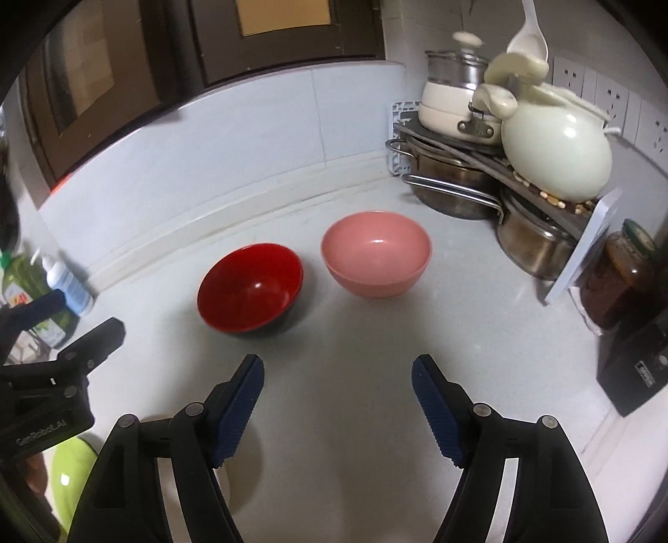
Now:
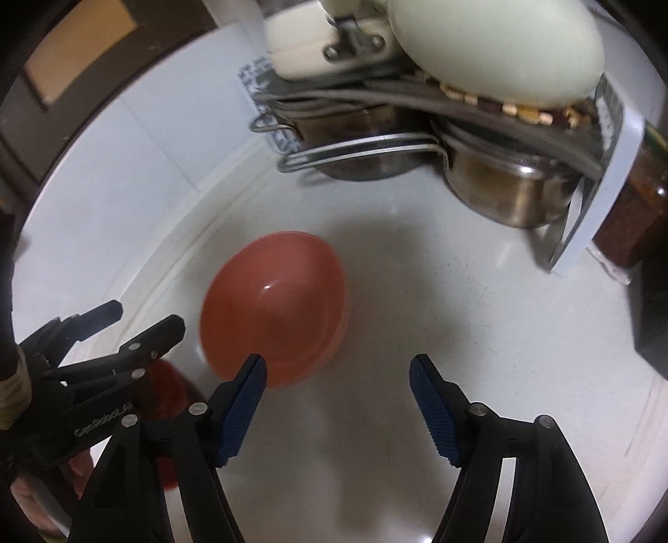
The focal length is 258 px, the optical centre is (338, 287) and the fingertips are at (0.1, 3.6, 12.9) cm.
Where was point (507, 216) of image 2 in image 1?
[527, 264]
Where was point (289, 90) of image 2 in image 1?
[424, 134]
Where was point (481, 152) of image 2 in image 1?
[524, 216]
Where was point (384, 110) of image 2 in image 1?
[477, 173]
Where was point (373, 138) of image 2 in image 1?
[462, 187]
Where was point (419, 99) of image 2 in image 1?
[500, 174]
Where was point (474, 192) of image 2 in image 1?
[512, 243]
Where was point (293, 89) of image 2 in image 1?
[427, 135]
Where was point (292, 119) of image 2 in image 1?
[417, 153]
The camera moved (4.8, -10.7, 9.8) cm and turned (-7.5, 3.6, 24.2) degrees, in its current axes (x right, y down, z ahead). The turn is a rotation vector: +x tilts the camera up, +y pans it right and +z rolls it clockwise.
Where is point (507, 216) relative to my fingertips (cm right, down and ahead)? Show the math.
Match in image 1: (527, 264)
Lens distortion: too large to triangulate
Depth by eye ≈ 19.2 cm
Right of the camera ≈ 15.3 cm
Down from the camera ≈ -6.4 cm
Offset = (right, down, depth) − fingertips = (15.3, -6.4, 19.2) − (0.1, 3.6, 12.9) = (15.2, -10.0, 6.3) cm
Between the fingers? no
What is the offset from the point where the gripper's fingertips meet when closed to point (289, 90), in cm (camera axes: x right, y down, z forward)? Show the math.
Match in image 1: (424, 134)
Lens distortion: too large to triangulate
Depth by eye ≈ 20.2 cm
Right of the camera ≈ -5.0 cm
Down from the camera ≈ -20.1 cm
Offset = (right, down, depth) − fingertips = (-5.0, -20.1, 20.2) − (0.1, 3.6, 12.9) = (-5.1, -23.7, 7.3) cm
Between the fingers? no
